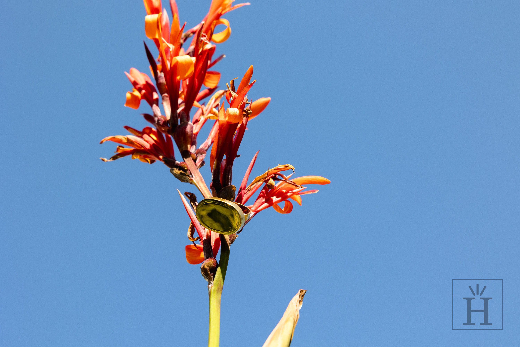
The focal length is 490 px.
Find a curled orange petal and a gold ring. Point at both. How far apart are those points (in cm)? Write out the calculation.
Curled orange petal: pixel (310, 180), depth ≈ 24.0 cm
Gold ring: pixel (222, 215), depth ≈ 20.4 cm
Offset in the image plane ≈ 4.3 cm
Depth offset = 24.0 - 20.4 = 3.6 cm
Distance = sqrt(offset in the image plane^2 + depth offset^2) = sqrt(4.3^2 + 3.6^2) = 5.6 cm
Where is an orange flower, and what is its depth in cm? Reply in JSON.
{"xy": [276, 190], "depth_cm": 23.7}
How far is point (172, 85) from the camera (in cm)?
24.0
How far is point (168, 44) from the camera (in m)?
0.241
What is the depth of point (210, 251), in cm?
21.9
